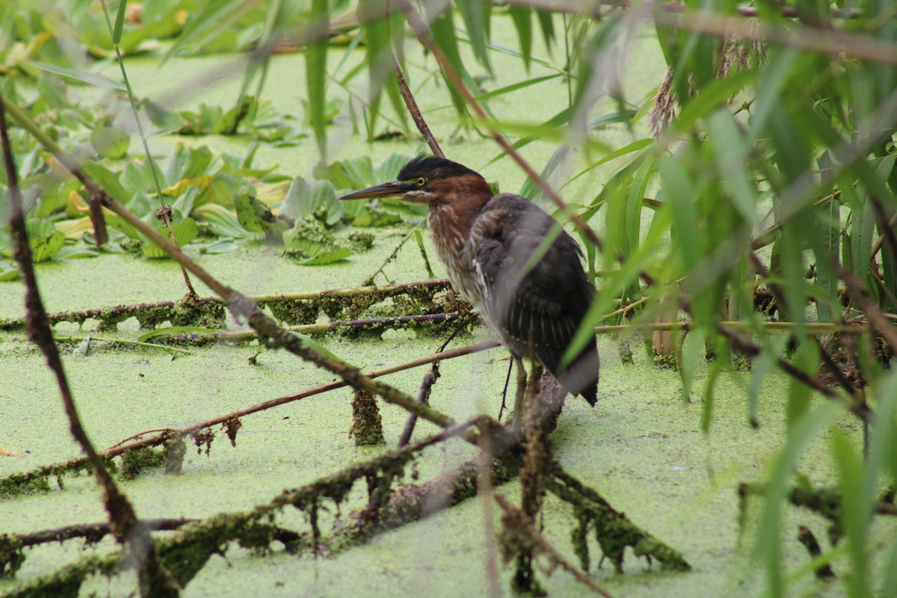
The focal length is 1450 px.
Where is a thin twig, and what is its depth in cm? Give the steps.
Location: (415, 111)
Endpoints: (390, 53), (439, 157)
Apparent size = √((439 - 390)² + (157 - 53)²) = 115 px
Real size ≈ 10.4 cm
Depth = focal length × real size / apparent size = 1450 × 10.4 / 115 = 131.1 cm
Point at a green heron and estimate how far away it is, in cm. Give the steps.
Location: (505, 264)
Endpoints: (413, 158), (596, 397)
Apparent size = √((596 - 413)² + (397 - 158)²) = 301 px
Real size ≈ 25.5 cm
Depth = focal length × real size / apparent size = 1450 × 25.5 / 301 = 122.8 cm
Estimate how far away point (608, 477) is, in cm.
112.0
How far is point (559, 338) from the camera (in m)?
1.20
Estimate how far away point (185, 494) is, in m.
1.11
